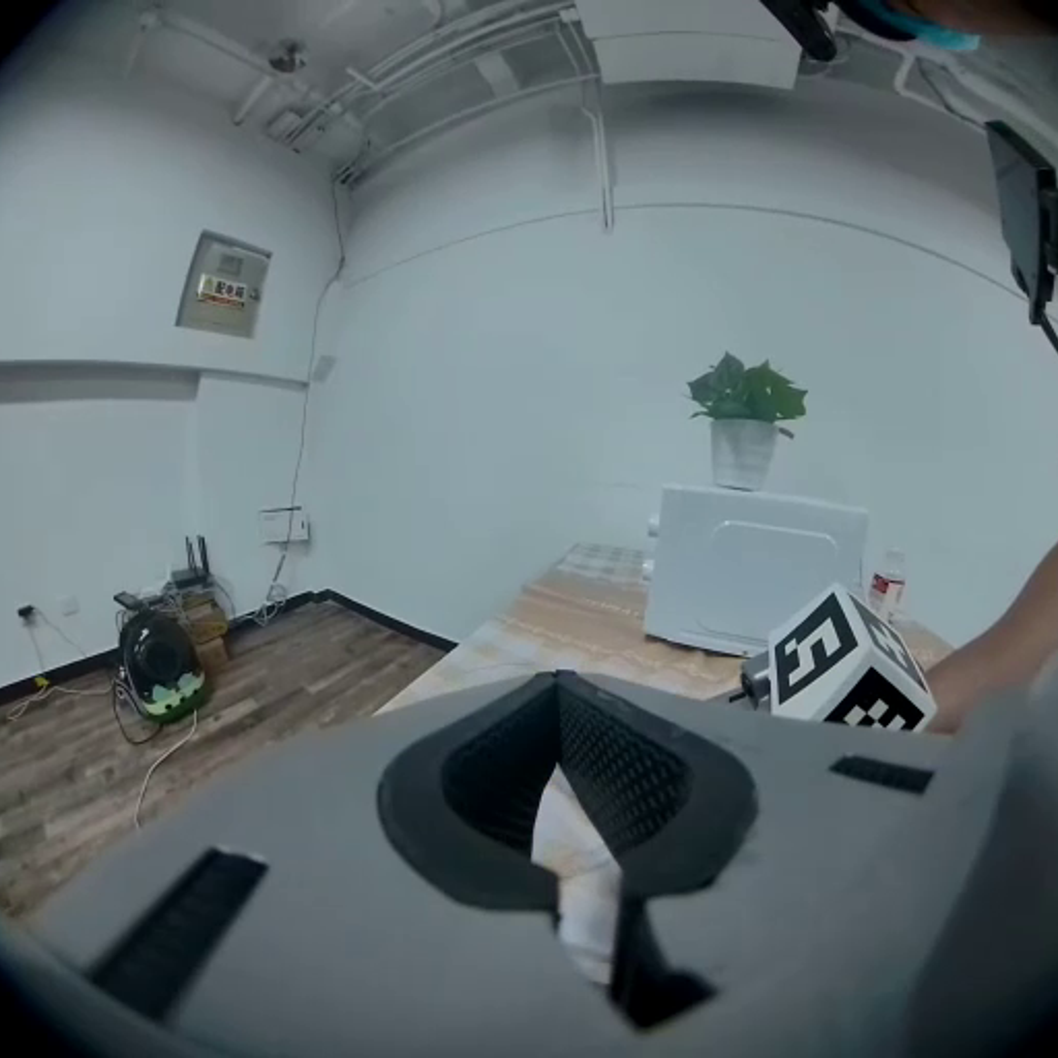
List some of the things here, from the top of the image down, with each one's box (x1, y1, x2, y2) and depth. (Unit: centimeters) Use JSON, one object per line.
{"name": "potted green plant", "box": [688, 353, 806, 490], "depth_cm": 38.3}
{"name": "metal electrical panel box", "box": [258, 506, 310, 543], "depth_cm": 155.9}

